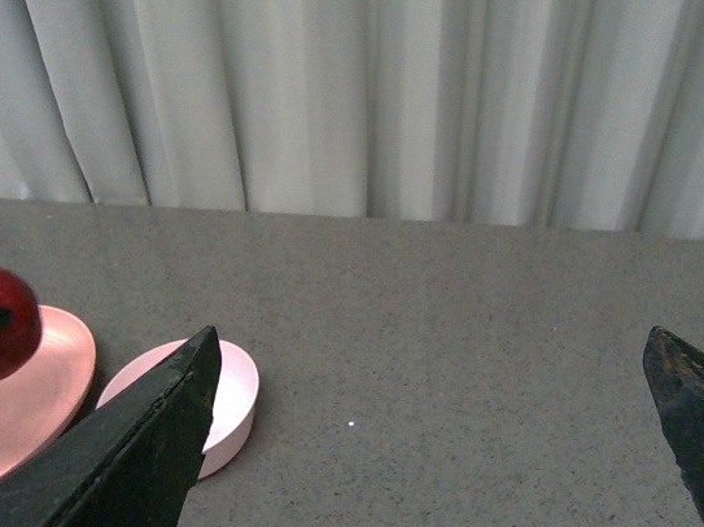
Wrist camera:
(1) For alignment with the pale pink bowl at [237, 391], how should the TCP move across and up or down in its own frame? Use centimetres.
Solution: 13.0 centimetres left; 27.4 centimetres down
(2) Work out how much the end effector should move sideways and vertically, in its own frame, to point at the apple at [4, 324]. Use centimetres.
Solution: 25.0 centimetres left; 15.1 centimetres down
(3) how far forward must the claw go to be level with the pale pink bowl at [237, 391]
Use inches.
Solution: 9.1 inches
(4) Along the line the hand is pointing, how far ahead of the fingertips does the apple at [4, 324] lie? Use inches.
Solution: 6.9 inches
